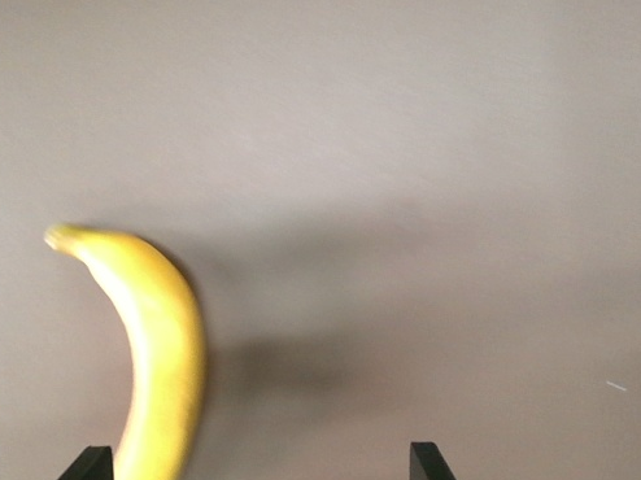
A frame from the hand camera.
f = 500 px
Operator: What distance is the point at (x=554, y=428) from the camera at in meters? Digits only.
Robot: 0.307
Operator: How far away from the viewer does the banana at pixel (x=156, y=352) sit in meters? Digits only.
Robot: 0.269
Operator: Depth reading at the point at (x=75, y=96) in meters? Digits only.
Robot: 0.284
